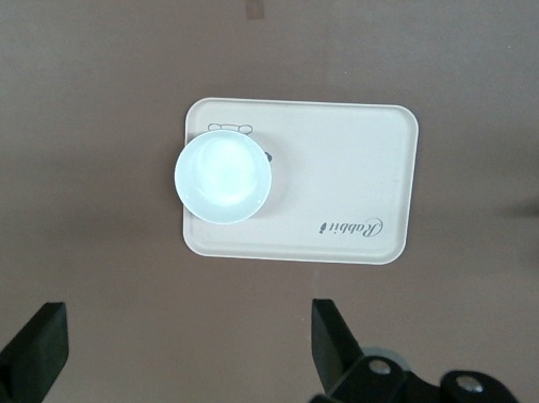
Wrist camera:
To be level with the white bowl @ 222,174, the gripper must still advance 0.38 meters.
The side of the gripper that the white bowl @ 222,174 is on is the right.
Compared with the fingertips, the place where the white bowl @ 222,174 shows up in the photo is higher.
